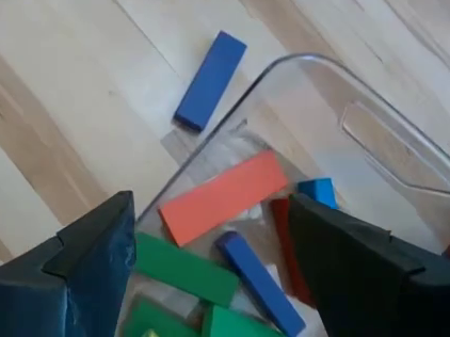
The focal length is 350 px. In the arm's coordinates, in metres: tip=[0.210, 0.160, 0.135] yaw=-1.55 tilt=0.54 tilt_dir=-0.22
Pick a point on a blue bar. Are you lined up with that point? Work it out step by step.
Blue bar: at (210, 79)
Going straight down, the gripper lands at: (172, 205)
Offset right in the picture ~ 0.028 m
Offset up in the picture ~ 0.092 m
Picture right, in the arm's axes = (cos(yaw), sin(yaw)) = (cos(-1.55), sin(-1.55)) = (0.021, -1.000)
Picture up, in the arm's axes = (-sin(yaw), cos(yaw)) = (1.000, 0.021)
Move = offset right * picture right + offset up * picture up = 0.028 * (0.021, -1.000) + 0.092 * (1.000, 0.021) = (0.093, -0.026) m
New position = tip + move = (0.210, 0.160) + (0.093, -0.026) = (0.303, 0.134) m
Distance to move = sqrt(0.093**2 + (-0.026)**2) = 0.097 m
Lined up (within 0.02 m)? 0.097 >= 0.02, so no
